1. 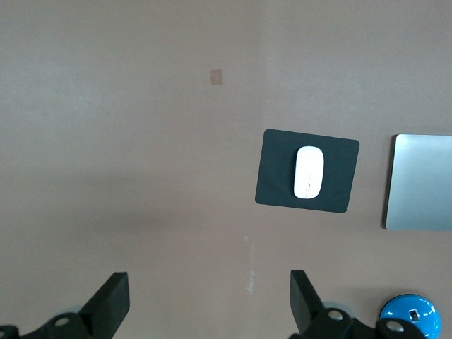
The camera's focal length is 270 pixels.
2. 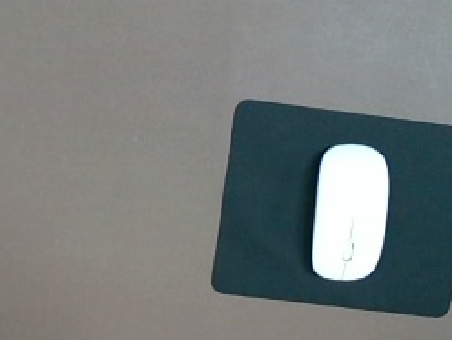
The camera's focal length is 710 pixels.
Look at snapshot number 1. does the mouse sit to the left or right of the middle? right
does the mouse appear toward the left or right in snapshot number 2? right
